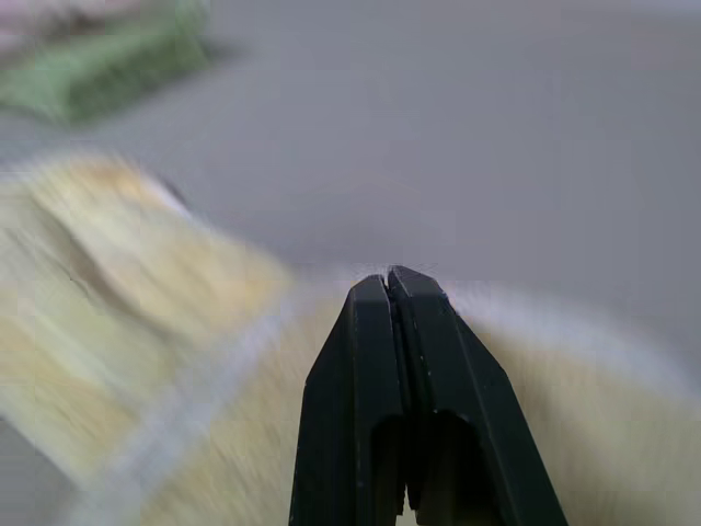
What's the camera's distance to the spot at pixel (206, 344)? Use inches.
6.1 in
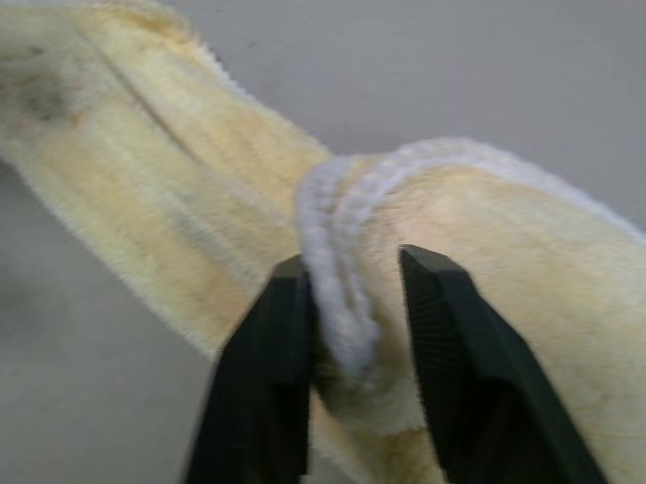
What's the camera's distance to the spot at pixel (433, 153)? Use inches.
4.3 in
